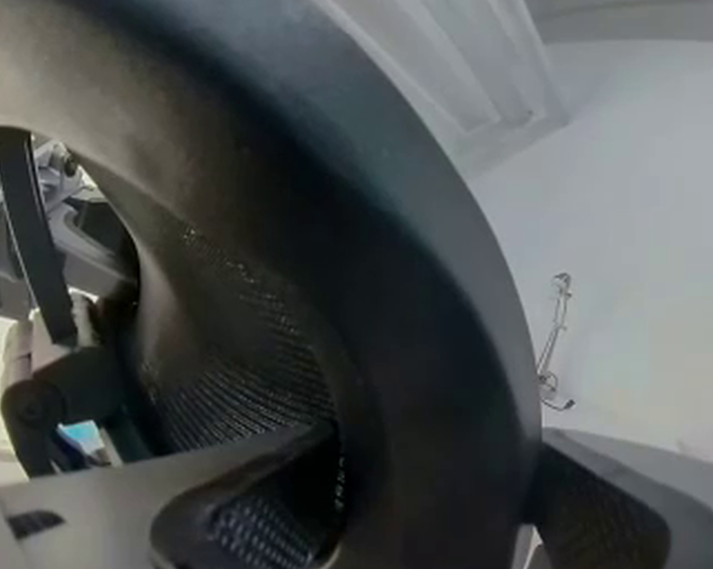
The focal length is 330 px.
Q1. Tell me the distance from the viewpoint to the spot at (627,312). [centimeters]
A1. 92.0 cm.

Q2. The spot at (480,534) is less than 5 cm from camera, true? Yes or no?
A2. No.

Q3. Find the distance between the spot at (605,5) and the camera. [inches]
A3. 48.0 in.

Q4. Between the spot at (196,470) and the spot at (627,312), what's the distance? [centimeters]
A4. 128.8 cm.

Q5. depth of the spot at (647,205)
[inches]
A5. 36.1 in.

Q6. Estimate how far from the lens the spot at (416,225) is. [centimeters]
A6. 6.2 cm.

